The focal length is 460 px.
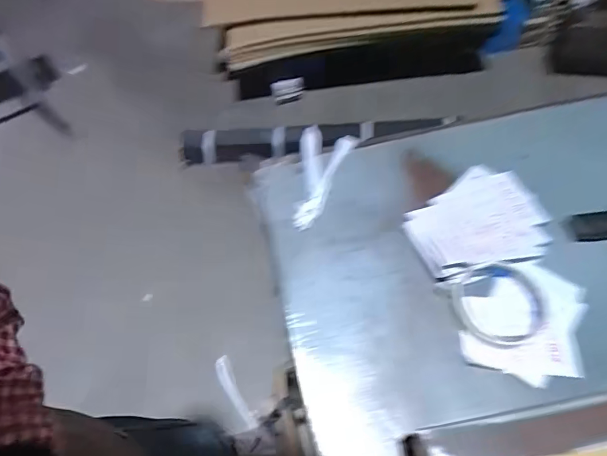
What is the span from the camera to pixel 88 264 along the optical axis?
183.4 cm

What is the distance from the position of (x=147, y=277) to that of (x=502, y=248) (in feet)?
5.02

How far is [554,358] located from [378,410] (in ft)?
0.58

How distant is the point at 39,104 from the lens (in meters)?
1.78

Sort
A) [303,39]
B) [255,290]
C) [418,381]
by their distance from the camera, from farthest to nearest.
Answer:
[303,39], [255,290], [418,381]

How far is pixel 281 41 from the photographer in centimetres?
189.2

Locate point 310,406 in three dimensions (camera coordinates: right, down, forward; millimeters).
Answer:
(6, 168, 428)

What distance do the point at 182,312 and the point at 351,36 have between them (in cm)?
125.1

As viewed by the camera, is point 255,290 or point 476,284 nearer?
point 476,284

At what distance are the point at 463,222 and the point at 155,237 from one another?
4.851 feet

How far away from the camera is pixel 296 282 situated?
1.616 ft

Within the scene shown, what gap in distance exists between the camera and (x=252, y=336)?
169.7cm

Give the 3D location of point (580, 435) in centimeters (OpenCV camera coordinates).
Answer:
(20.0, 14.9, 32.8)

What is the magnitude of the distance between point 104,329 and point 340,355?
1.57 meters

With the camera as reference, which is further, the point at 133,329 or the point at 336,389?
the point at 133,329

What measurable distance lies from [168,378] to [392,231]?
58.74 inches

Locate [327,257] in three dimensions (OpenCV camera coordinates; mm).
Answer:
(26, 33, 508)

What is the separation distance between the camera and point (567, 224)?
0.51 meters

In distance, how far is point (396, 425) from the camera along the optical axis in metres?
0.41

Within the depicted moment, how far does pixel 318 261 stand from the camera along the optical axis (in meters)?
0.51

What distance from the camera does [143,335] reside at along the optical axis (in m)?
1.74

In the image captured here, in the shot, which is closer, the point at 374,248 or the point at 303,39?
the point at 374,248

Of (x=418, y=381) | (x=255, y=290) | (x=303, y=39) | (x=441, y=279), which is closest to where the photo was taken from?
(x=418, y=381)
